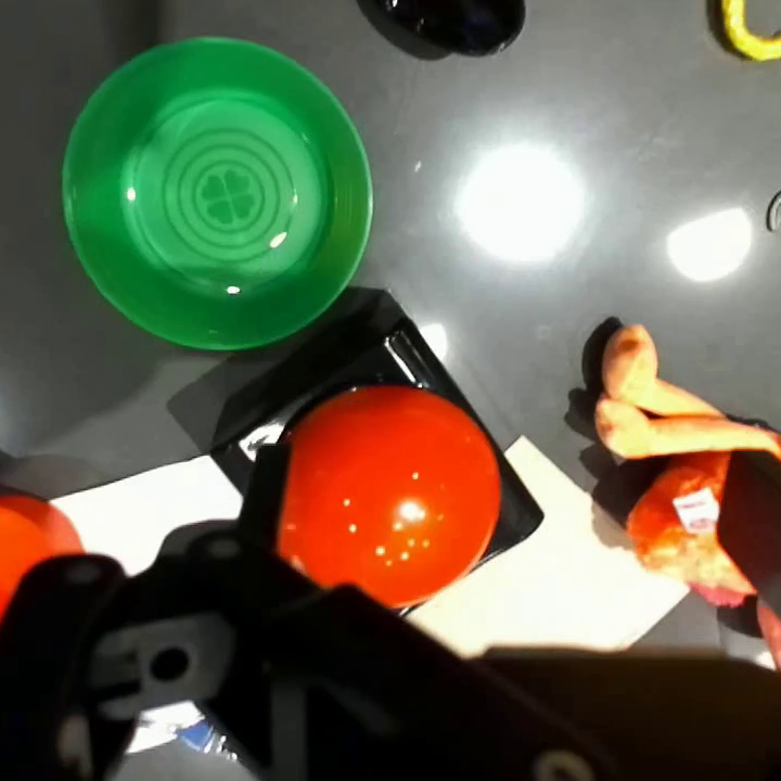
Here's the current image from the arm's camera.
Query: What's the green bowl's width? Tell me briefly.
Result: Probably around 12.0 centimeters.
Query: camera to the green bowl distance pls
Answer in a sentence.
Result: The depth is 35.2 centimeters.
